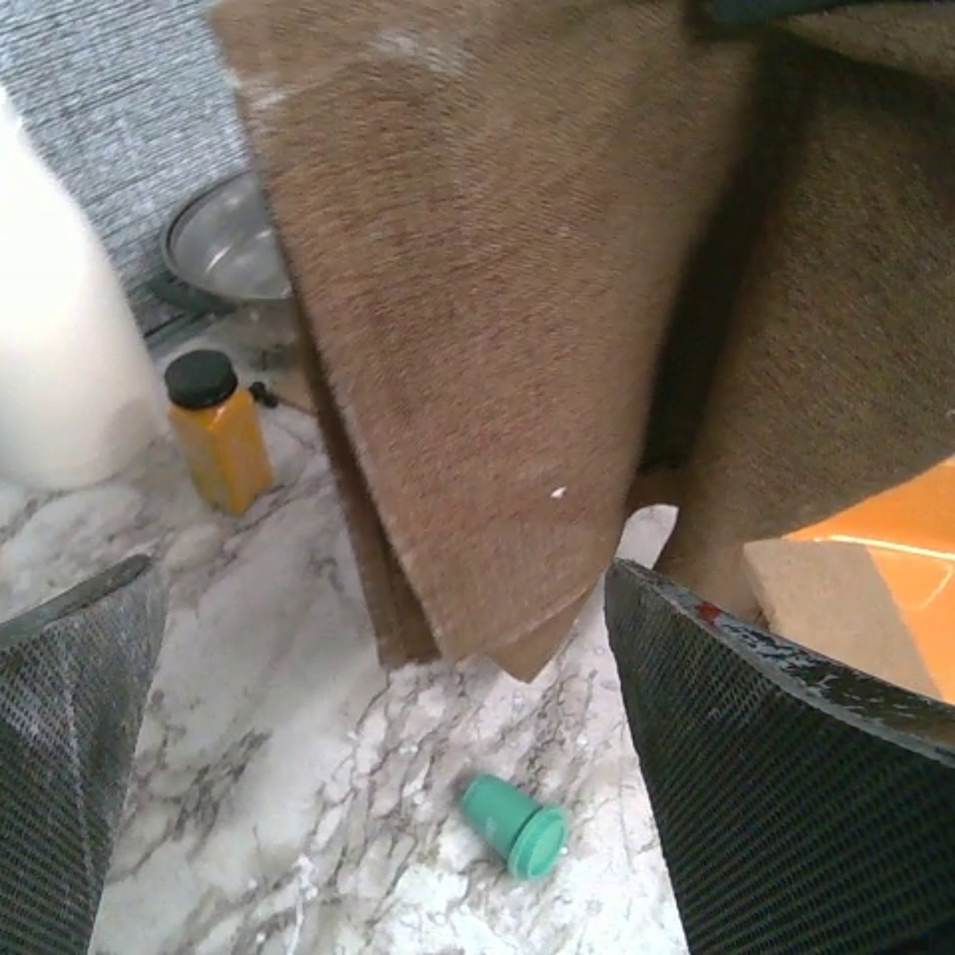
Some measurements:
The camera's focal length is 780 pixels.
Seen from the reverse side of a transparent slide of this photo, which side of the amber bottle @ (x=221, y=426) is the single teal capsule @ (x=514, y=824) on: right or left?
Left.

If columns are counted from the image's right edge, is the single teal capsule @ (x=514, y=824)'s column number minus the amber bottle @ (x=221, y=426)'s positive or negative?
Negative.

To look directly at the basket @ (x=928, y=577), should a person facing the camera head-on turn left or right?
Left.

